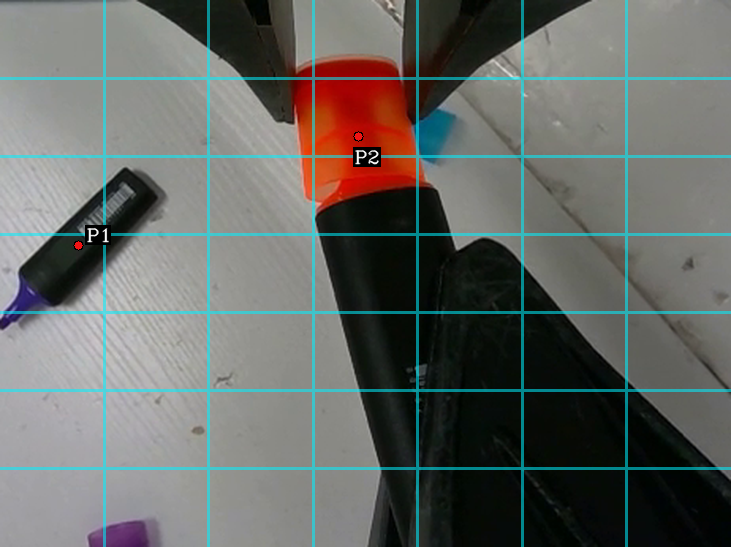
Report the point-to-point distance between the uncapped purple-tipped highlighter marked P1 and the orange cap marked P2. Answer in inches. 8.6 inches
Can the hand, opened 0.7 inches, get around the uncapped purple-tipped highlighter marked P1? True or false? False
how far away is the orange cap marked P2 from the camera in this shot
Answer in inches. 5.3 inches
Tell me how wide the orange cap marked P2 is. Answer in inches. 1.0 inches
